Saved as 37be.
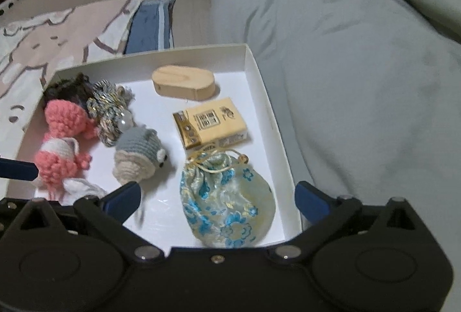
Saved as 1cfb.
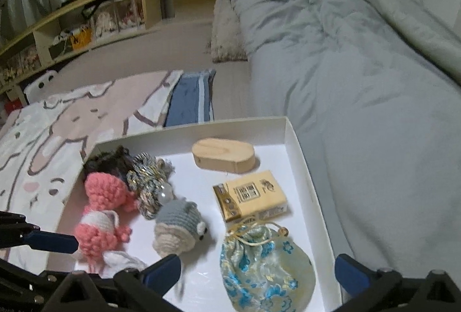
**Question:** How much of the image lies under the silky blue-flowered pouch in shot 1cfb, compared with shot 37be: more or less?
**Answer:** less

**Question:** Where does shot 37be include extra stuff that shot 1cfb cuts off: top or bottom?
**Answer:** bottom

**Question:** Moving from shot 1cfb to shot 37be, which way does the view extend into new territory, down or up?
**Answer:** down

